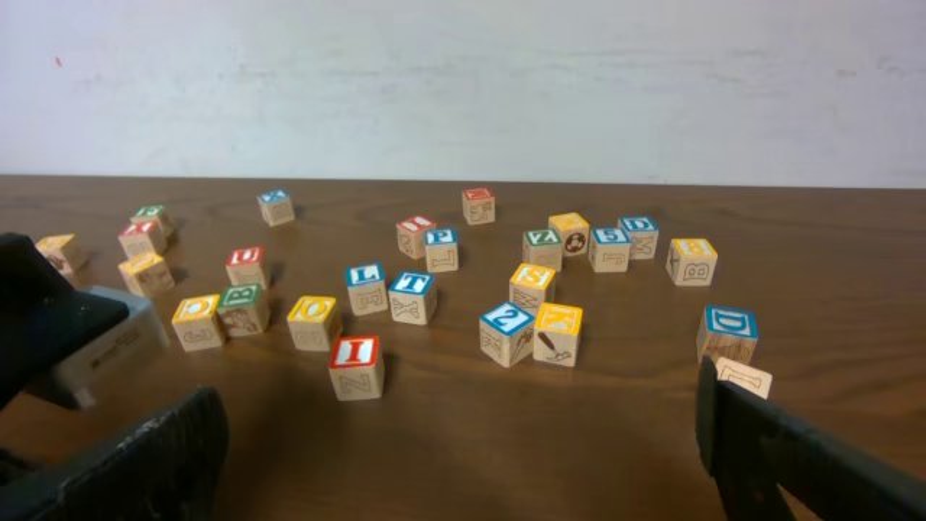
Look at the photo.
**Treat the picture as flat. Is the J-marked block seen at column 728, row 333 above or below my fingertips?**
Above

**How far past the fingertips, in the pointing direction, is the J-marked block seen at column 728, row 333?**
~19.6 centimetres

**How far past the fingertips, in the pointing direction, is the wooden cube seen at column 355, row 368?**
~17.1 centimetres

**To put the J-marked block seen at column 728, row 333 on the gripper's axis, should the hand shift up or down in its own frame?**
Down

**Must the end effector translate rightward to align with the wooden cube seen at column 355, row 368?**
No

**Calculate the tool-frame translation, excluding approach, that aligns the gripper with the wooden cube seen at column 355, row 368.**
6.7 centimetres left / 11.7 centimetres down

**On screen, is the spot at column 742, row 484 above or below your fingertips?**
Below

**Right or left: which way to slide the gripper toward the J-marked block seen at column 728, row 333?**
Right

